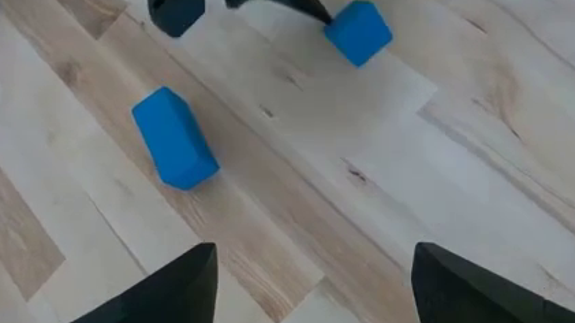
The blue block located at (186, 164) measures 3.5 cm across.
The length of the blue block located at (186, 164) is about 6.7 cm.
